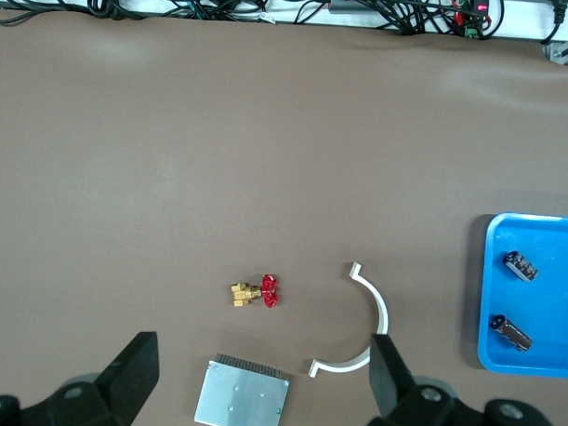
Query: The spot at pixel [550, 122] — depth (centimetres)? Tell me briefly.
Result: Looks like 62.5 cm.
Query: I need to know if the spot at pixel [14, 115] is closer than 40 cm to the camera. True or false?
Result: false
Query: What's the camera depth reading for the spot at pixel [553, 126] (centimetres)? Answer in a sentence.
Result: It's roughly 62.5 cm from the lens.
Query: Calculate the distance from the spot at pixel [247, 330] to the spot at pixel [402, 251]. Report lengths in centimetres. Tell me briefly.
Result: Roughly 29.4 cm in a straight line.
